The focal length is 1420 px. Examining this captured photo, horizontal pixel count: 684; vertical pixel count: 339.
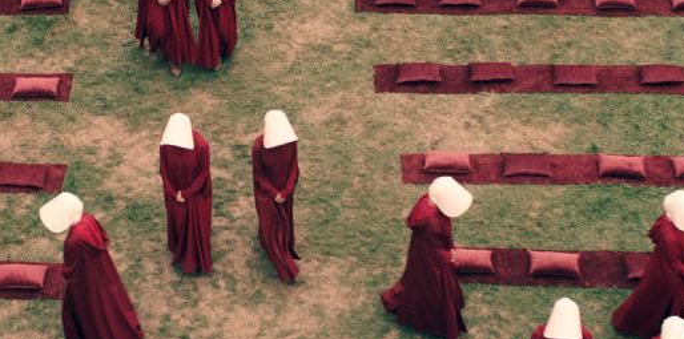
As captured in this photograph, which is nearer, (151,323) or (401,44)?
(151,323)

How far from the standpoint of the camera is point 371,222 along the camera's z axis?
11.6m

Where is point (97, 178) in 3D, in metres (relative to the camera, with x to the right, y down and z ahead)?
(-2.07, 0.08, 11.93)

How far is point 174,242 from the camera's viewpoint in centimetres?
1110

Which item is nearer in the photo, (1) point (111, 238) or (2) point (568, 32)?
(1) point (111, 238)

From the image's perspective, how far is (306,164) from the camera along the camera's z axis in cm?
1209

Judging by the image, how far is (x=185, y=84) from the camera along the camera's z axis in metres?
12.9

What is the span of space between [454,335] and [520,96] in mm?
3045

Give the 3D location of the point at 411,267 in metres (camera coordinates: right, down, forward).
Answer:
(0.50, 0.72, 10.39)

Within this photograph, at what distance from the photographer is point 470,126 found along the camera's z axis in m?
12.5

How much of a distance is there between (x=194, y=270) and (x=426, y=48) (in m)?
3.50

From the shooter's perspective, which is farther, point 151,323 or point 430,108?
point 430,108

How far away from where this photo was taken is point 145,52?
13.2 m

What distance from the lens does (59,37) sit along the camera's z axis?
13384 mm

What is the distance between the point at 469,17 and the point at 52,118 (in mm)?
4098

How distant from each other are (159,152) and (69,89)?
5.29ft

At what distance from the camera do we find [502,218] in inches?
459

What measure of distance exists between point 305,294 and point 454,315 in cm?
124

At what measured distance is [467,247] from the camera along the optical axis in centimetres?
1140

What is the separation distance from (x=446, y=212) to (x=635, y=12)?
15.3ft

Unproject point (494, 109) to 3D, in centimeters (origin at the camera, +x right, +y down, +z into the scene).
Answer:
(134, -53, 1268)
